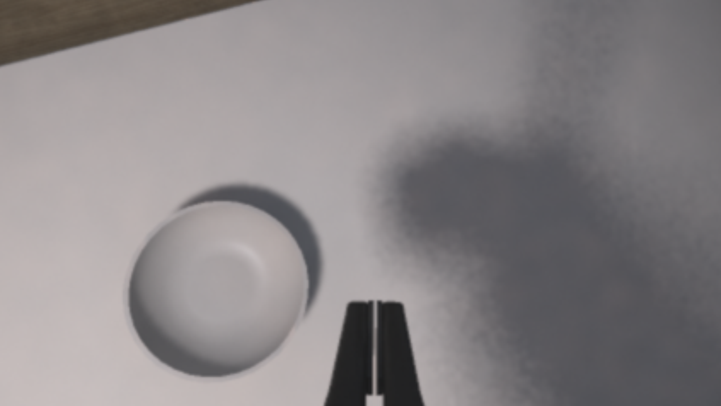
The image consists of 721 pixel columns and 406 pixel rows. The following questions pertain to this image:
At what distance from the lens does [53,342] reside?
303mm

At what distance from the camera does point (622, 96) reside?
46.2 cm

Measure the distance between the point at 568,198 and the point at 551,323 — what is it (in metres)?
0.11

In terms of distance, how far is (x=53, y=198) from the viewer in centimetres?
31.6

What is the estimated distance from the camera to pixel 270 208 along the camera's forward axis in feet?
1.16

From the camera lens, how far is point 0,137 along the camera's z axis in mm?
314

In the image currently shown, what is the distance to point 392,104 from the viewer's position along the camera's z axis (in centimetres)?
39.3

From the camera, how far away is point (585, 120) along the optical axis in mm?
444

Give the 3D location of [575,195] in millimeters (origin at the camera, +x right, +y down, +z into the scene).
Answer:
(190, -8, 426)

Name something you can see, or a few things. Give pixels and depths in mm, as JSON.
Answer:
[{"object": "bowl", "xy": [215, 292], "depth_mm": 329}]

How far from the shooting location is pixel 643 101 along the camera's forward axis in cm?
46.8

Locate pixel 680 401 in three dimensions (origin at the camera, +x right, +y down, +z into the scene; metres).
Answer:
(0.274, 0.168, 0.417)
